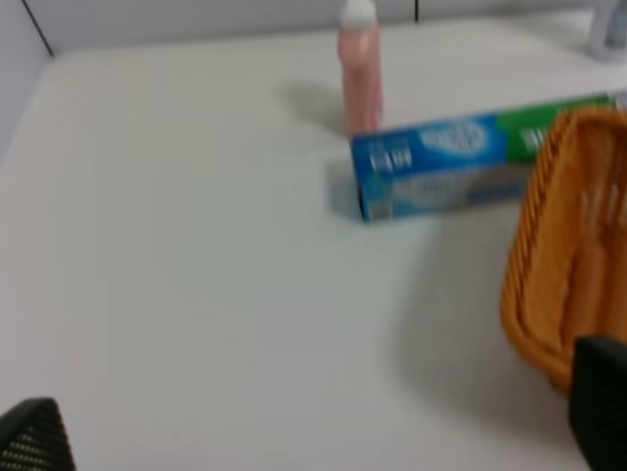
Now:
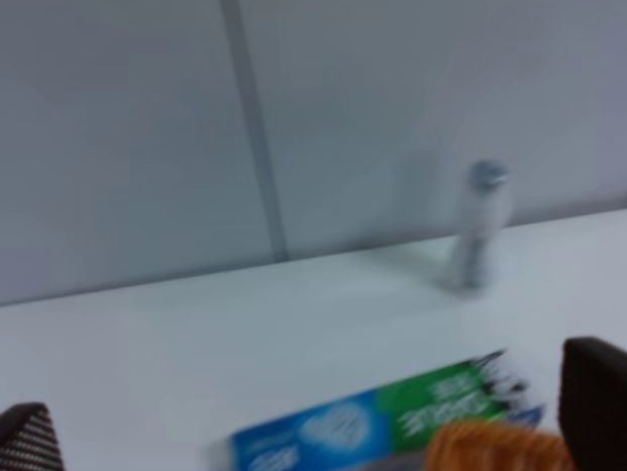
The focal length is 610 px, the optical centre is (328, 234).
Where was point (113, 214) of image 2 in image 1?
out of view
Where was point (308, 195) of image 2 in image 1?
out of view
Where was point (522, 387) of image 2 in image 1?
out of view
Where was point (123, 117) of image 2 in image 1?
out of view
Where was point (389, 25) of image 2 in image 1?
out of view
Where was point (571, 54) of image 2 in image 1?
out of view
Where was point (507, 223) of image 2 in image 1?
out of view
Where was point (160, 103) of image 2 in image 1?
out of view
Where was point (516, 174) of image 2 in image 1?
out of view
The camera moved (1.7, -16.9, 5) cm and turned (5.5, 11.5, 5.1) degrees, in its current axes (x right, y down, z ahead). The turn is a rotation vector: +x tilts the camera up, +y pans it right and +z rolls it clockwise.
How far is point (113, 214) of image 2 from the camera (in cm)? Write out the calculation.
Same point in image 1: out of view, so can't triangulate
Depth by eye ≈ 59.3 cm
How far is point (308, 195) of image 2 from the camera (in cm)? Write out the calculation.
Same point in image 1: out of view, so can't triangulate
Depth by eye ≈ 63.1 cm
